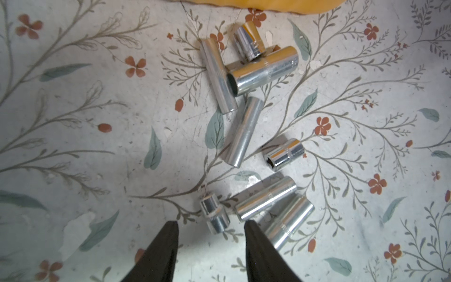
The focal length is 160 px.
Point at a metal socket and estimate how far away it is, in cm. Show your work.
Pixel: (254, 105)
Edges: (231, 165), (257, 98)
Apparent size = sqrt((257 - 231)^2 + (165 - 98)^2) = 72 px
True size: about 4.8 cm
Depth = focal length * true size / apparent size = 160 * 4.8 / 72 = 10.7 cm
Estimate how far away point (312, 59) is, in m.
0.125
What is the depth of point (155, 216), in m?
0.107
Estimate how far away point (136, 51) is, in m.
0.105
